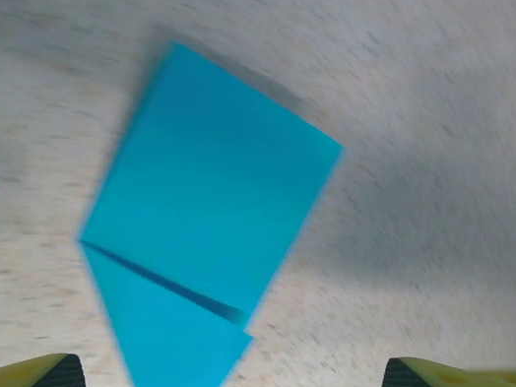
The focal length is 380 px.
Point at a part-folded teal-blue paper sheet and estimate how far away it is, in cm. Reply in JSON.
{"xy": [220, 173], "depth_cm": 17.7}
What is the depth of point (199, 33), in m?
0.18
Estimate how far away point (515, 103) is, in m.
0.36
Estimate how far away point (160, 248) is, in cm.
17.7
